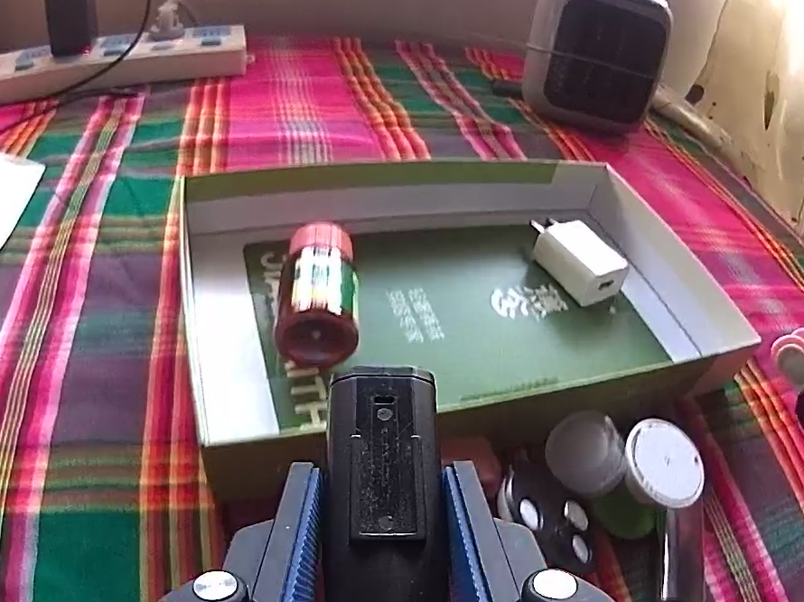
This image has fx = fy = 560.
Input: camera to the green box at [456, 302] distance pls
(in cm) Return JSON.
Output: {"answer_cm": 25.3}
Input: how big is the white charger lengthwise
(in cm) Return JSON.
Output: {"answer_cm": 5.2}
